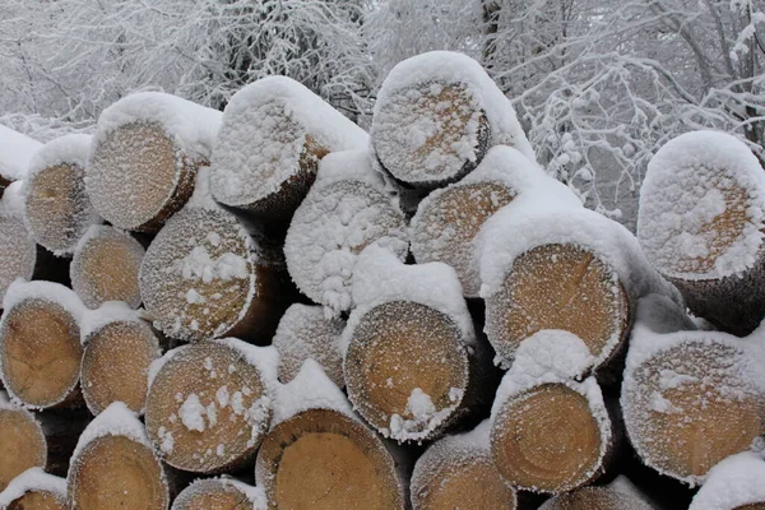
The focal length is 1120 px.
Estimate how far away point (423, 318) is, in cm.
322.4
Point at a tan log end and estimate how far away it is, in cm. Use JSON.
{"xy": [211, 279], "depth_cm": 351.8}
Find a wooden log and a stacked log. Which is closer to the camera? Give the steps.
Wooden log: at (562, 278), depth ≈ 305.6 cm
Stacked log: at (341, 228), depth ≈ 347.7 cm
Compare the depths: 305.6 < 347.7
Closer: wooden log
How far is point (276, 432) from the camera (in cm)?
344.2
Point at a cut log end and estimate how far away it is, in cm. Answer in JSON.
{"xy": [559, 301], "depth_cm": 306.2}
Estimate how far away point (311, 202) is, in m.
3.533
